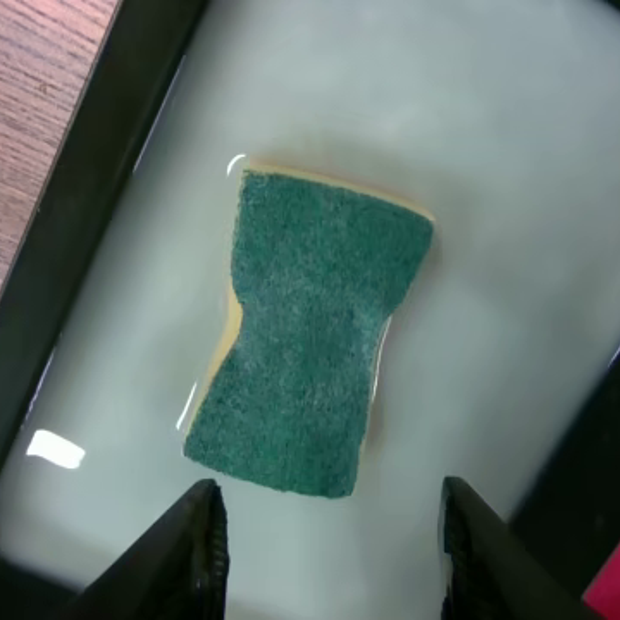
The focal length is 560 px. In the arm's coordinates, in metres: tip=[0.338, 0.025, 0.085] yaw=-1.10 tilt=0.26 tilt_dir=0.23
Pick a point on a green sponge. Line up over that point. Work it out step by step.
Green sponge: at (305, 336)
Where the gripper would land: (315, 381)
Offset right in the picture ≈ -0.002 m
Offset up in the picture ≈ 0.013 m
Picture right, in the arm's axes = (cos(yaw), sin(yaw)) = (cos(-1.10), sin(-1.10)) = (0.454, -0.891)
Picture up, in the arm's axes = (-sin(yaw), cos(yaw)) = (0.891, 0.454)
Move = offset right × picture right + offset up × picture up = -0.002 × (0.454, -0.891) + 0.013 × (0.891, 0.454) = (0.011, 0.008) m
New position = tip + move = (0.338, 0.025) + (0.011, 0.008) = (0.349, 0.033) m
Length of the move = √(0.011² + 0.008²) = 0.014 m
Lined up to begin with (within 0.02 m)? 0.014 < 0.02, so yes
